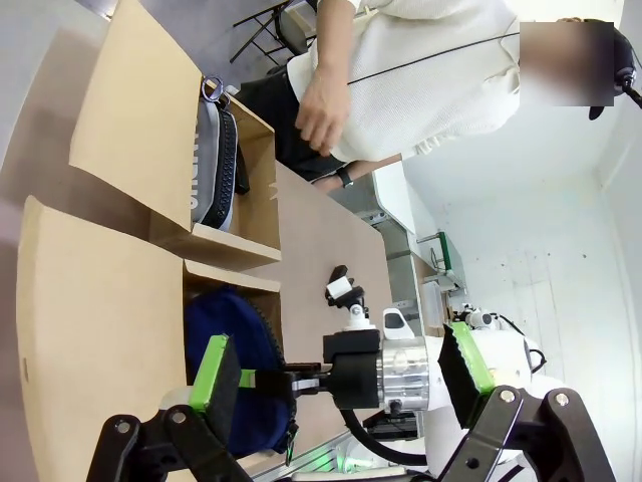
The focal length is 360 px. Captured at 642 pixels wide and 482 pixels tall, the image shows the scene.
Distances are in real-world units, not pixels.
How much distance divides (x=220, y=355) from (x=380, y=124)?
784 millimetres

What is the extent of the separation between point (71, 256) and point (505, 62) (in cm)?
83.2

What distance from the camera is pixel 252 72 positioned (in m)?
2.117

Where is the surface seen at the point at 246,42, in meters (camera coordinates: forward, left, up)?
(2.100, 0.492, 1.337)

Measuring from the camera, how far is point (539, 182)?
2.948 m

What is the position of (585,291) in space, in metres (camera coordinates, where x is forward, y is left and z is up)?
(2.613, -2.341, -0.401)

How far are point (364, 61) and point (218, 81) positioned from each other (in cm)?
38.7

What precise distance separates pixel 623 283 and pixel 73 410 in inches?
143.47

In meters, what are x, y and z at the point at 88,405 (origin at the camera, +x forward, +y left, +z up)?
(0.208, 0.168, -0.115)

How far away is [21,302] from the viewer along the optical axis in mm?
174

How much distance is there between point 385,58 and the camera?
711 millimetres

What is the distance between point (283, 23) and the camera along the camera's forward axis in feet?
6.262

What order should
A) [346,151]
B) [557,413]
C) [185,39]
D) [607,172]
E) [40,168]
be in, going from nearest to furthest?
[557,413], [40,168], [346,151], [185,39], [607,172]

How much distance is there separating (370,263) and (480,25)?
2.483 feet

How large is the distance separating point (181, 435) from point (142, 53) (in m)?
0.380

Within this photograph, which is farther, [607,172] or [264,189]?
[607,172]

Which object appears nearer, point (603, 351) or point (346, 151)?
point (346, 151)

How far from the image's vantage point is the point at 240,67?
6.602ft

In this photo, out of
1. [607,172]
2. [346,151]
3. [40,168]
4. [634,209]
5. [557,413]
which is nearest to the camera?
[557,413]

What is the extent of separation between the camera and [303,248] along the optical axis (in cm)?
79.0

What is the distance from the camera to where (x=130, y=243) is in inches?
11.73

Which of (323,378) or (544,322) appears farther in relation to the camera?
(544,322)

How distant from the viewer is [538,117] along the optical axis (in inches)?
88.94
